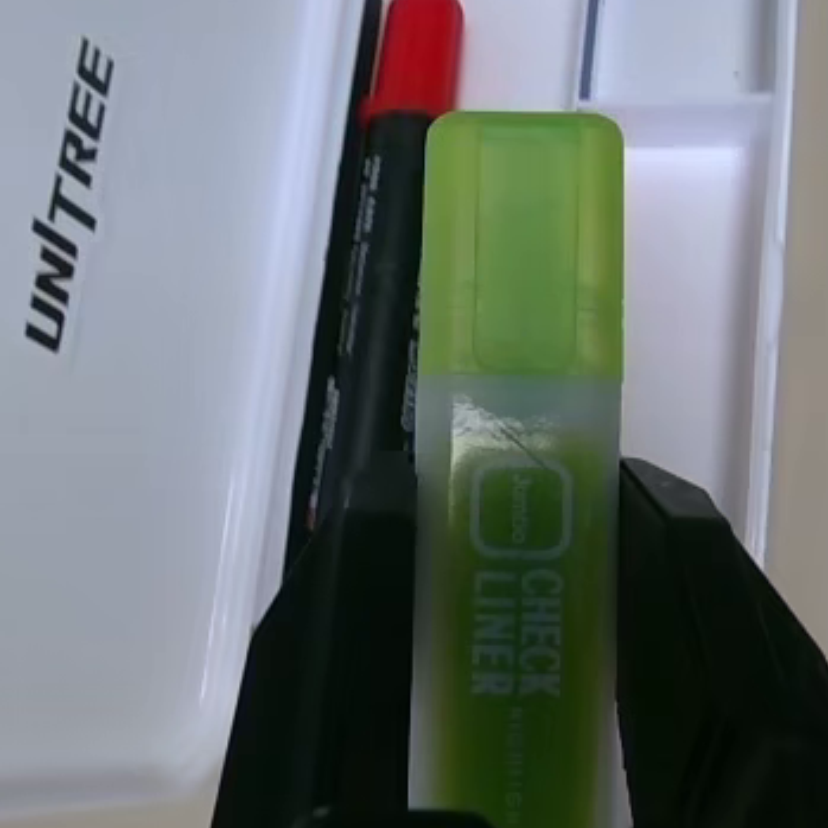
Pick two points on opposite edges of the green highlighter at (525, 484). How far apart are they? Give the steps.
Physical size ~ 2.2 cm
Edge pixels: (422, 483), (616, 486)
Size in the image = sqrt((616 - 422)**2 + (486 - 483)**2) = 194 px
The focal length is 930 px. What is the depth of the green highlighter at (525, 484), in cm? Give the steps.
Distance from the camera = focal length * physical size / size in the image = 930 * 2.2 / 194 = 10.5 cm
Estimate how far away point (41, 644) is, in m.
0.151
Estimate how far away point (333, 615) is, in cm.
8.4
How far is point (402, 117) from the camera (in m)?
0.185
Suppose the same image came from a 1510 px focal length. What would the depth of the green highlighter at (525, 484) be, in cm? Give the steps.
Distance from the camera = focal length * physical size / size in the image = 1510 * 2.2 / 194 = 17.1 cm
